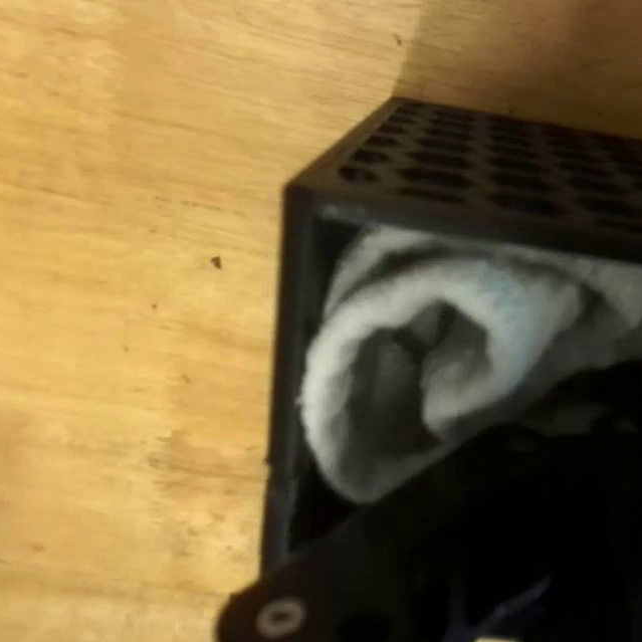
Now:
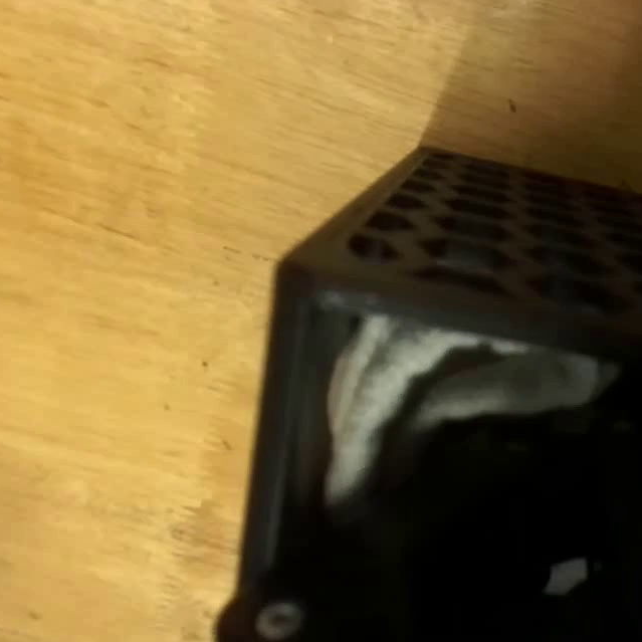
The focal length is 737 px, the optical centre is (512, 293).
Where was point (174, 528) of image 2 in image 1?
[150, 458]
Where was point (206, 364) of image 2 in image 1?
[155, 306]
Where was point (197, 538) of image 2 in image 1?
[172, 464]
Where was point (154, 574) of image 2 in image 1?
[138, 501]
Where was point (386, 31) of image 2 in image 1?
out of view
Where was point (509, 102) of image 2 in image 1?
[395, 37]
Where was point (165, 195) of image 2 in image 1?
[93, 154]
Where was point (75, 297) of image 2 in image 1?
[28, 257]
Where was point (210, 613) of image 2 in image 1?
[194, 531]
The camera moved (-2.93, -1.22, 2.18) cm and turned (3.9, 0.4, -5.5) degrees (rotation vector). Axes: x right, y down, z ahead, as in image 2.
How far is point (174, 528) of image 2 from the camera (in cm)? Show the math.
Match in image 1: (150, 458)
Lens distortion: small
With the camera's turn undone = (150, 458) rotated by (-3.9, -0.4, 5.5) degrees = (121, 475)
Parallax in x = 121 - 174 = -53 px
Pixels from centre = 121 - 512 = -391 px
Depth = (focal length * move right - pixels from centre * move ahead) / parallax = (737 * (-2.93) - (-391) * 2.18) / (-53) = (-2159.41 - (-852.38)) / (-53) = -1307.03 / (-53) = 24.7 cm
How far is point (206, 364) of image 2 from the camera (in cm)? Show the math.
Match in image 1: (155, 306)
Lens distortion: small
With the camera's turn undone = (155, 306) rotated by (-3.9, -0.4, 5.5) degrees = (146, 322)
Parallax in x = 146 - 206 = -60 px
Pixels from centre = 146 - 512 = -366 px
Depth = (focal length * move right - pixels from centre * move ahead) / parallax = (737 * (-2.93) - (-366) * 2.18) / (-60) = (-2159.41 - (-797.88)) / (-60) = -1361.53 / (-60) = 22.7 cm
